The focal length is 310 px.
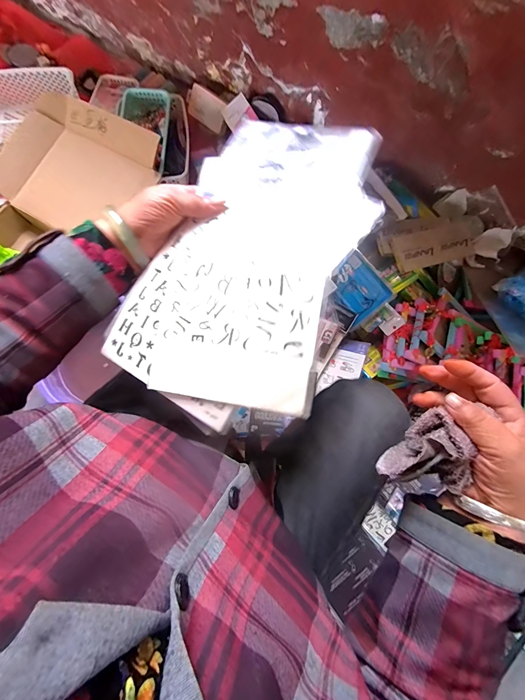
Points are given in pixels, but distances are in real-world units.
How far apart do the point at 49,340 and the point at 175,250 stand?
0.505ft

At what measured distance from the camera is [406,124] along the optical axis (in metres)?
0.756

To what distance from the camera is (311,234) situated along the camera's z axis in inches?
11.96

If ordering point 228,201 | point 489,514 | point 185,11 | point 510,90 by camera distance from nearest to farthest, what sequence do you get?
point 489,514 → point 228,201 → point 510,90 → point 185,11

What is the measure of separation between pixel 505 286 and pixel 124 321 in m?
0.895

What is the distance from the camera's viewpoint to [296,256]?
299 millimetres

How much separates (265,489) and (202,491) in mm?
146

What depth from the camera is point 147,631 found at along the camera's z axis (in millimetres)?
153

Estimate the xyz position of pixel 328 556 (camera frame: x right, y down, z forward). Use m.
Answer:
(0.079, 0.248, 0.373)

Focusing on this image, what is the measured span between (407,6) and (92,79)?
0.968 m

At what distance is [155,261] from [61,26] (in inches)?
53.27

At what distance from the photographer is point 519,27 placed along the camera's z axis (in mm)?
523

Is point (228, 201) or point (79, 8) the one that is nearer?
point (228, 201)

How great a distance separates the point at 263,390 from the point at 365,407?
0.165m

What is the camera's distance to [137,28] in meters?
0.952

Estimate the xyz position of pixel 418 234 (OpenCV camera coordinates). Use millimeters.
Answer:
(390, -288, 774)

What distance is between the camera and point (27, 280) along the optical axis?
11.34 inches

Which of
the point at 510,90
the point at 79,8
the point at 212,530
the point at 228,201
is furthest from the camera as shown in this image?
the point at 79,8

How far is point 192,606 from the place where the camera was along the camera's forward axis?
186 millimetres

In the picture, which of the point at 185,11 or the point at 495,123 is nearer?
the point at 495,123

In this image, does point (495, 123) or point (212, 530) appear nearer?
point (212, 530)

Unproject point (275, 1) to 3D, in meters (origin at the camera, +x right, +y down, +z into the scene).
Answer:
(0.028, -0.756, 0.674)

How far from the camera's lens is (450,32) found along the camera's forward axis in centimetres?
57.6
